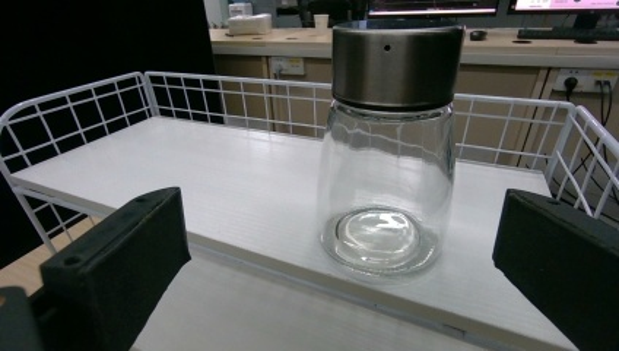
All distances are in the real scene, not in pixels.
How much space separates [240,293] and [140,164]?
197 millimetres

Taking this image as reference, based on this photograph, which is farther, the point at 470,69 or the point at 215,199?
the point at 470,69

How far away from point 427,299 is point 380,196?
0.167 ft

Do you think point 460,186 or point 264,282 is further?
point 264,282

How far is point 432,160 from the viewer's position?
126mm

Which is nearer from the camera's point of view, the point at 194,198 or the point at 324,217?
the point at 324,217

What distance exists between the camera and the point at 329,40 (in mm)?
1463

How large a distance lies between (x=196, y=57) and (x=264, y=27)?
1.897ft

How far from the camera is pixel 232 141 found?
29.6 cm

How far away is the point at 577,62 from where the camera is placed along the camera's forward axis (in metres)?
1.088

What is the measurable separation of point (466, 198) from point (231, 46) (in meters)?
1.634

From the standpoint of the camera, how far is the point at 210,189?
223mm

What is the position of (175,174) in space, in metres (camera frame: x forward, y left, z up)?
(0.244, 0.102, 0.001)

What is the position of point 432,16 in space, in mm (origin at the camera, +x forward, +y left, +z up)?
(1521, -602, 771)

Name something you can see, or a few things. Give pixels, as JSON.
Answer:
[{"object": "glass jar", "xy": [384, 198]}]

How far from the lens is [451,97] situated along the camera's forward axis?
121 millimetres

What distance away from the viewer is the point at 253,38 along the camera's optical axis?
5.439 feet

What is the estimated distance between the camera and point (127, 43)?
1.157 metres
